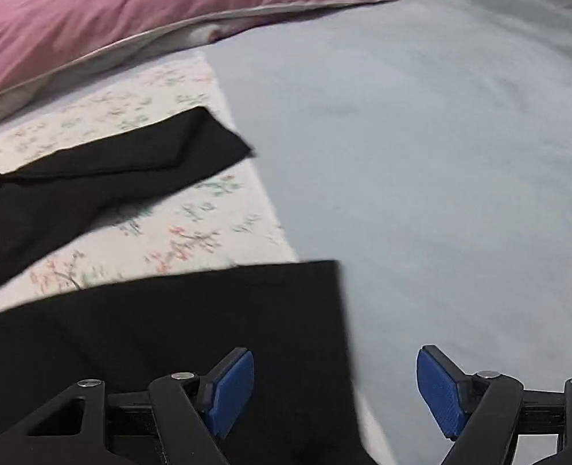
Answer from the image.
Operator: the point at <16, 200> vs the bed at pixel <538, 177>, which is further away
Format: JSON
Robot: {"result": "point at <16, 200>"}
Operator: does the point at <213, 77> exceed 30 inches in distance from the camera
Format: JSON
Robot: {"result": false}
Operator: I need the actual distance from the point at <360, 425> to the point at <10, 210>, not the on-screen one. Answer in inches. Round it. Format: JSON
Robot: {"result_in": 16}
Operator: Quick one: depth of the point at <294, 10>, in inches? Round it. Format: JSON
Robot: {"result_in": 28}
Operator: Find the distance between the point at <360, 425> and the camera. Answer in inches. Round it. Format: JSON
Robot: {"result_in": 8}
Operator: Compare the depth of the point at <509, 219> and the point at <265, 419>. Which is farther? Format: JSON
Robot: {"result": "point at <509, 219>"}
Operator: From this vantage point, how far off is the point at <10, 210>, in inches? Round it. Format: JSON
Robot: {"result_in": 16}
